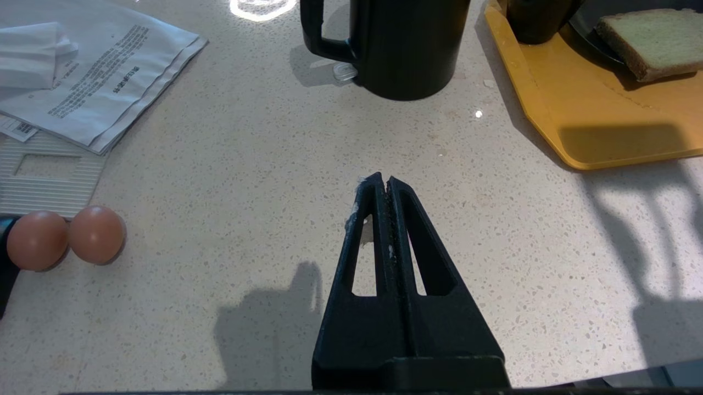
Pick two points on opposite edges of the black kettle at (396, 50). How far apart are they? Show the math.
Physical span ≈ 16.6 cm
Endpoints: (310, 50), (458, 50)
Span in pixels = 458 − 310 = 148 px
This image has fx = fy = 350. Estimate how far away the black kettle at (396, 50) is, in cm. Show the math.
Depth = focal length × physical span / span in pixels = 350 × 16.6 / 148 = 39.3 cm
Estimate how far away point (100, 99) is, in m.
0.454
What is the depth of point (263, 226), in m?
0.377
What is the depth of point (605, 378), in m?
0.308
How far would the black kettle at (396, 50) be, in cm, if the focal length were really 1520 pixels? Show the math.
Depth = focal length × physical span / span in pixels = 1520 × 16.6 / 148 = 170.5 cm
